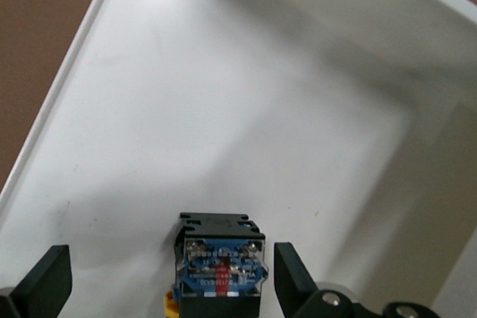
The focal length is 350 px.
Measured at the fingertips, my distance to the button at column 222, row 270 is 35 mm.
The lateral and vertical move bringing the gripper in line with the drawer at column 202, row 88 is 14 mm to the right and 77 mm up.
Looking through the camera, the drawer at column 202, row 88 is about 155 mm away.
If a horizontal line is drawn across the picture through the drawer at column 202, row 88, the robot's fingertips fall below it.
